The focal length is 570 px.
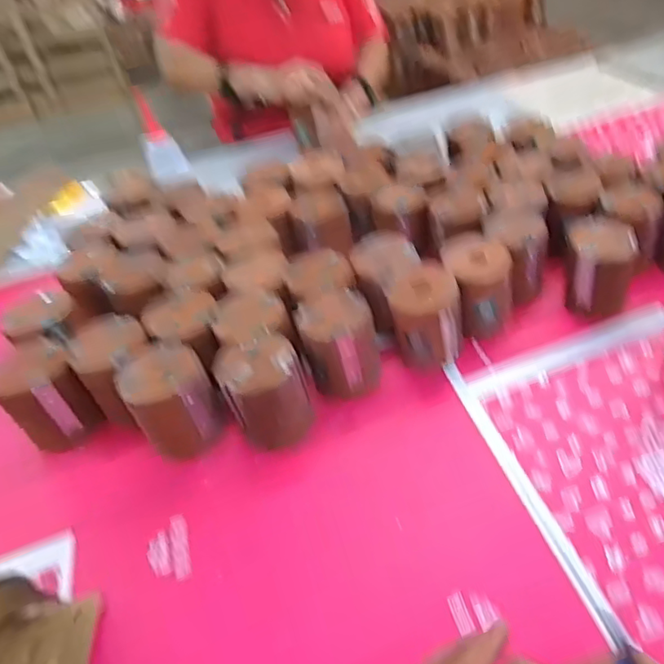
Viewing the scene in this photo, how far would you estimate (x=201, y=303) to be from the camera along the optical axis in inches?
27.19

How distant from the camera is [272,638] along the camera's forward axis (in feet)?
2.046

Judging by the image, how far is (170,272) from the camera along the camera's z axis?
75.0 centimetres

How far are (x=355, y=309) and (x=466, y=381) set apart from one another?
15.3cm

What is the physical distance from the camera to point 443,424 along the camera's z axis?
0.680 metres

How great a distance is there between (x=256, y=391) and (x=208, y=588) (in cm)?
20.5

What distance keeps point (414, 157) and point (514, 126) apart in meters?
0.183

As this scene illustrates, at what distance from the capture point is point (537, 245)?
2.214ft

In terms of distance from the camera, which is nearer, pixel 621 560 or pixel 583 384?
pixel 621 560

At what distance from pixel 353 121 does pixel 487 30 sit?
772mm

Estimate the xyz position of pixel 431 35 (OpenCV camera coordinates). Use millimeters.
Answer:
(299, -864, 1614)

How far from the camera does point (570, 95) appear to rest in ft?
4.015

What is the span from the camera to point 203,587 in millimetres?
609

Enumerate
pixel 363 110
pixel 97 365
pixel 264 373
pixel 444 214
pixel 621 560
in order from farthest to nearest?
pixel 363 110
pixel 444 214
pixel 97 365
pixel 264 373
pixel 621 560

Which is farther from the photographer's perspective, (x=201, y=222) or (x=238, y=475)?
(x=201, y=222)

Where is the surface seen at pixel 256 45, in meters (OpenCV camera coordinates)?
(-0.136, -0.561, 1.141)

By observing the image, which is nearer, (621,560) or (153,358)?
(621,560)

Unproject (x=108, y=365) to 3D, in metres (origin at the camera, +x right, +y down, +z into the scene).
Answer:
(-0.224, 0.034, 0.651)

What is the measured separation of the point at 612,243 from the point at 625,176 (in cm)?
15.6

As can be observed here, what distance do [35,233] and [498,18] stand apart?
1.341 metres

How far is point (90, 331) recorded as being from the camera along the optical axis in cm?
67.9

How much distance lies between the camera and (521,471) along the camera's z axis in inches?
21.45

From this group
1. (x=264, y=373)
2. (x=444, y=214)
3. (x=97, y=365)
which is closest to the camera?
(x=264, y=373)
